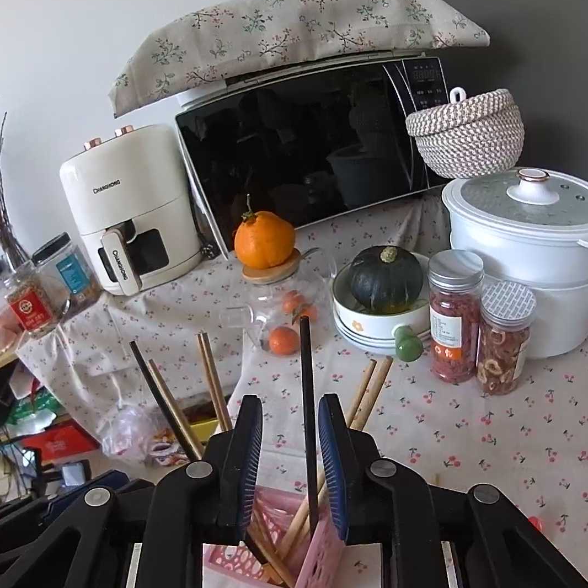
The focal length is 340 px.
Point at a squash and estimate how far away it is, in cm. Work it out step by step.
Pixel: (263, 238)
Opposite edges: (238, 227), (294, 246)
Size in the image = sqrt((294 - 238)^2 + (246 - 227)^2) = 59 px
True size ≈ 7.6 cm
Distance = focal length * true size / size in the image = 340 * 7.6 / 59 = 43.8 cm
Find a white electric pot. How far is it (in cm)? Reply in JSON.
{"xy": [542, 230], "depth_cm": 24.6}
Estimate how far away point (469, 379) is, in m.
0.359
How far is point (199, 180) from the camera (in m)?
0.462
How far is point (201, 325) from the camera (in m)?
0.628
